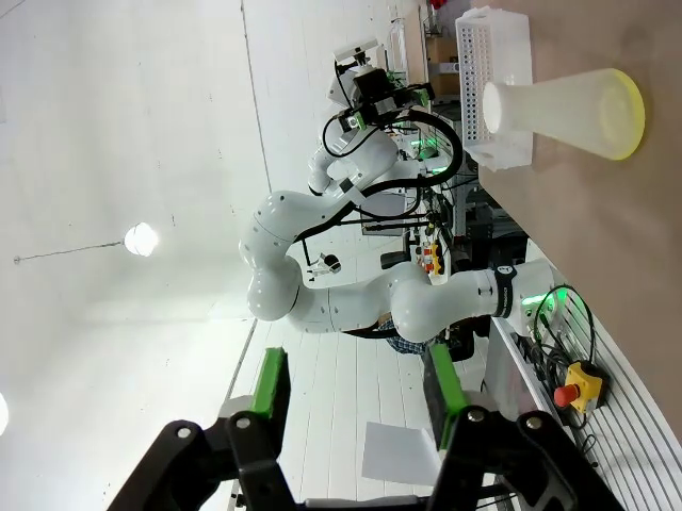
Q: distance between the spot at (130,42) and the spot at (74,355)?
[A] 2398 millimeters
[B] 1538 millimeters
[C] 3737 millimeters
[C] 3737 millimeters
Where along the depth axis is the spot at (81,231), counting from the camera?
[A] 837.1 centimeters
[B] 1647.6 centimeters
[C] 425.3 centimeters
[C] 425.3 centimeters
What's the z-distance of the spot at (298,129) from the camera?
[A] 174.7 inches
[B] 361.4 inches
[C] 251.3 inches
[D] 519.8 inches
[A] 174.7 inches
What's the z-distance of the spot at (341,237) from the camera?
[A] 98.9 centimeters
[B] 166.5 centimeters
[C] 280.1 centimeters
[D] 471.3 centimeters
[D] 471.3 centimeters
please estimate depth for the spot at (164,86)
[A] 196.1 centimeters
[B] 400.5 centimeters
[B] 400.5 centimeters
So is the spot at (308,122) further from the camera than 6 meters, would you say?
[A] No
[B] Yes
[A] No
